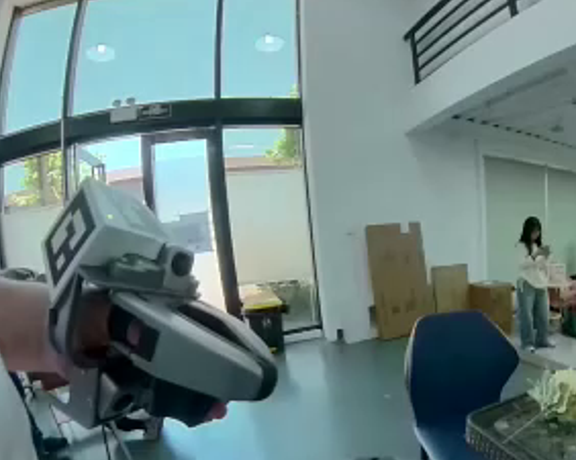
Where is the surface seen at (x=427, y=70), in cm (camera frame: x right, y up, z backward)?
(158.0, 206.4, -352.5)

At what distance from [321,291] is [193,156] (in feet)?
6.96

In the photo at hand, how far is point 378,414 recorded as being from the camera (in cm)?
183.3

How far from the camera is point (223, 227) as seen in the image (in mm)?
3629

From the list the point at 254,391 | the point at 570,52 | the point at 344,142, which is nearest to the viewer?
the point at 254,391

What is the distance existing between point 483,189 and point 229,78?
138.46 inches

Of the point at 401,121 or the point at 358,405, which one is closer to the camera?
the point at 358,405

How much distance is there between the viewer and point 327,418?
6.262ft

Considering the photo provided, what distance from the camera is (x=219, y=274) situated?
3643 millimetres

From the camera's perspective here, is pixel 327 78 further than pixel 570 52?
Yes

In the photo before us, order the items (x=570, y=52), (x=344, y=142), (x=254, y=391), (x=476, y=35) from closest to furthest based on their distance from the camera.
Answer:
(x=254, y=391) → (x=570, y=52) → (x=476, y=35) → (x=344, y=142)

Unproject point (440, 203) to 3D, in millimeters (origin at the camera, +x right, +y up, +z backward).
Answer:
(1923, 418, -3727)

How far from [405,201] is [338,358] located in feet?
6.79

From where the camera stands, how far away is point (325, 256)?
351.4 cm

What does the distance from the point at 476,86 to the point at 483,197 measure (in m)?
1.86

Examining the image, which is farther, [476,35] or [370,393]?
[476,35]

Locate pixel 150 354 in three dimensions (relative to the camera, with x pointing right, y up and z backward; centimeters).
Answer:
(-7.9, -6.4, -16.4)

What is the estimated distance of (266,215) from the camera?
3.78 m

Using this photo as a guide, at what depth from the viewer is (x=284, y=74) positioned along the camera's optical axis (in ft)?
12.60

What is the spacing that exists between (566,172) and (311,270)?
15.898 feet

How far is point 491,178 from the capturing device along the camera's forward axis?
153.31 inches

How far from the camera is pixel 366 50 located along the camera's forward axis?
3728 millimetres

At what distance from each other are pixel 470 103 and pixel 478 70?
0.42m
